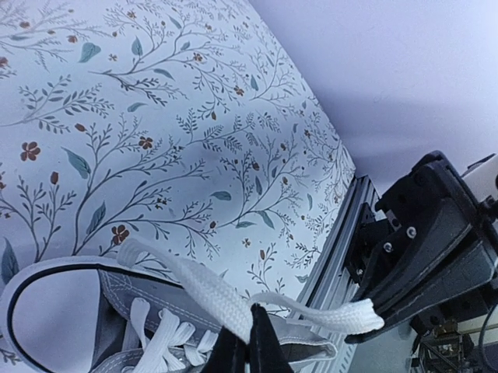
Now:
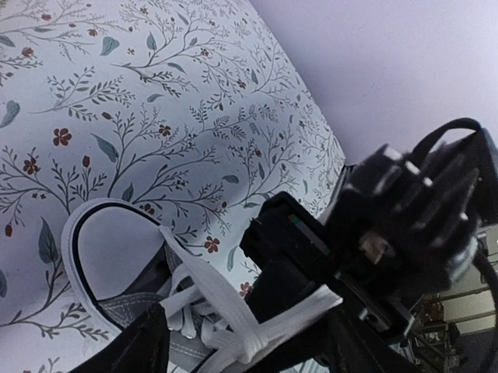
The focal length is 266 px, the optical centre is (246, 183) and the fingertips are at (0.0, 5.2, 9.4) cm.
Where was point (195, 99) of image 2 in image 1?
[184, 108]
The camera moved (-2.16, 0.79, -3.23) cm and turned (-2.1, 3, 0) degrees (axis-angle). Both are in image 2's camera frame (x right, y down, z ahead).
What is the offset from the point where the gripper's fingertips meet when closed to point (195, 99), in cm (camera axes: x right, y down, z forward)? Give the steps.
Same point in image 1: (184, 108)
Lens distortion: small
Without the rotation = (184, 108) rotated by (2.1, -3, 0) degrees = (168, 96)
Disparity in x = 168 - 195 = -27 px
Pixels from centre = 168 - 246 = -78 px
Depth = (focal length * move right - pixels from centre * move ahead) / disparity = (266 * (-2.16) - (-78) * (-3.23)) / (-27) = (-574.56 - 251.94) / (-27) = -826.5 / (-27) = 30.6 cm
Right of the camera ≈ -6.2 cm
Down from the camera ≈ -10.0 cm
From the fingertips = (right, down, depth) - fingertips = (-6.2, -10.0, 30.6) - (0.0, 5.2, 9.4) = (-6.2, -15.2, 21.2) cm
Between the fingers? no
